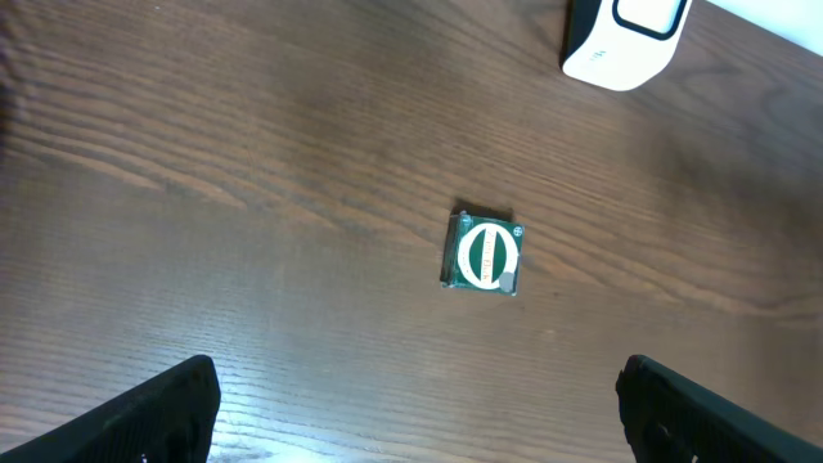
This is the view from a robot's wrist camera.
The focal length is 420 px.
- How much further along its pointing direction must the tool tip go to reach the level of the dark green ointment box at (484,239)?
- 9.8 inches
- How far should you strafe to line up with the dark green ointment box at (484,239)?
- 2.3 inches to the right
